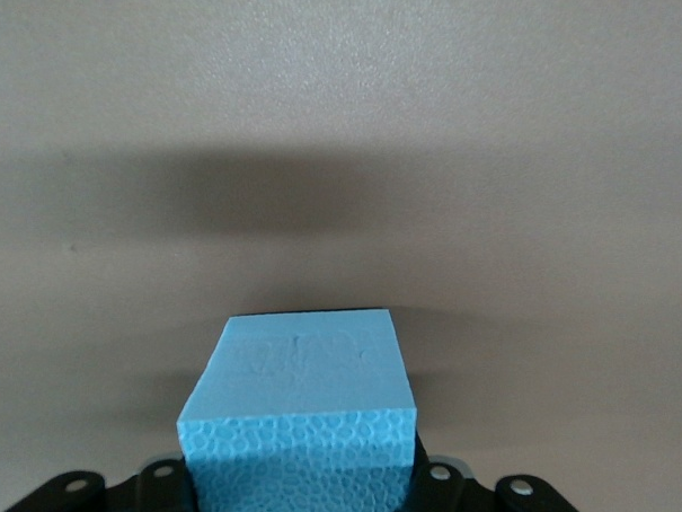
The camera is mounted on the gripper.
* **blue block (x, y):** (301, 429)
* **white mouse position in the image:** not in the image
